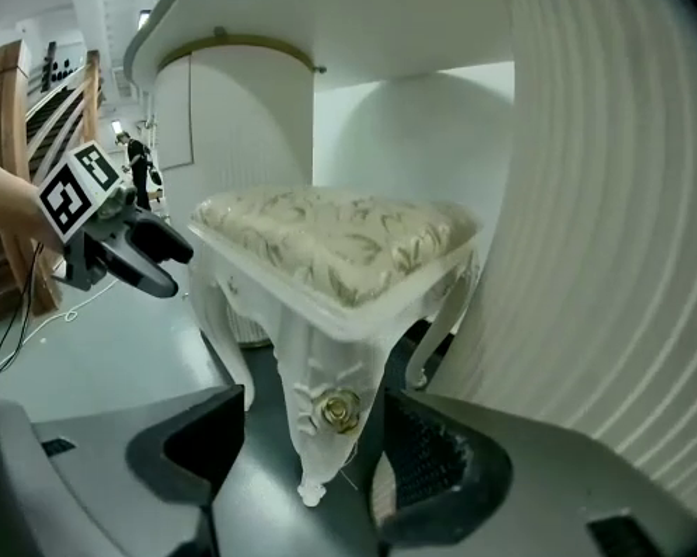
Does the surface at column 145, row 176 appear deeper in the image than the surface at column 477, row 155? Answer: Yes
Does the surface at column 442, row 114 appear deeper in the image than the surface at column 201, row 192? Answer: Yes
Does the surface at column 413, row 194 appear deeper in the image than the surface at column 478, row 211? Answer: Yes
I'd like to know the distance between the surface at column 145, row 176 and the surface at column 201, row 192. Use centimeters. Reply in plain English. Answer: 406.4 cm or so.
